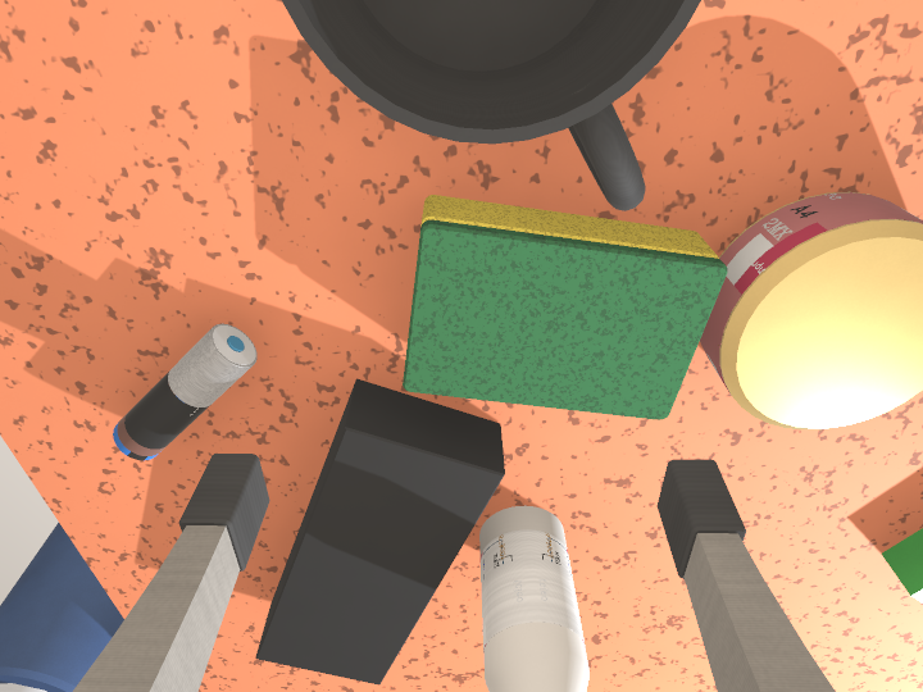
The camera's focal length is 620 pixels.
Q: Sideways distance, fingertips to the sponge at pixel (557, 308)?
A: 3.0 centimetres right
Q: Lateral offset, tool tip to the can at pixel (822, 313)?
A: 11.8 centimetres right
Q: Give the depth of the can at pixel (822, 313) relative to the camera.
A: About 20.8 centimetres
Q: Tell me the sideways offset of the box at pixel (380, 532) relative to the end effector.
A: 3.7 centimetres left
Q: so is the battery at pixel (185, 392) left of the tool tip or what
A: Yes
Q: Teleop check — nudging the hand 20 centimetres forward, would it still be short of the sponge at pixel (557, 308)?
A: No
Q: In gripper-forward terms, how far away is the box at pixel (380, 532) from the tips?
A: About 8.3 centimetres
